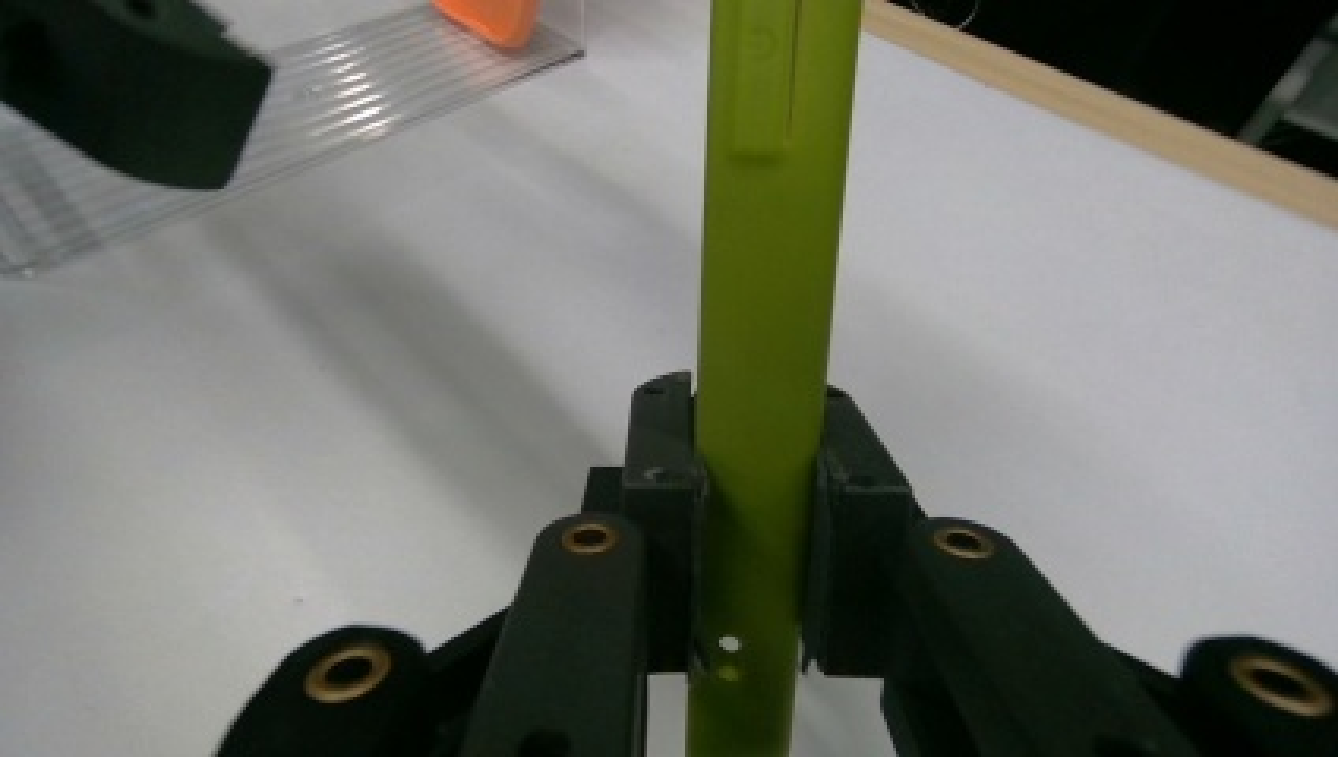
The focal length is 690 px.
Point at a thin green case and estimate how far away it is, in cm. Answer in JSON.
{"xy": [774, 238], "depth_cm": 7.3}
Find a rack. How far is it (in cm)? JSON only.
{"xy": [317, 108], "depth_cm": 30.0}
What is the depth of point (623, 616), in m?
0.058
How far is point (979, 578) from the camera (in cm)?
6.3
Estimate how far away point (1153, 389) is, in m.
0.221
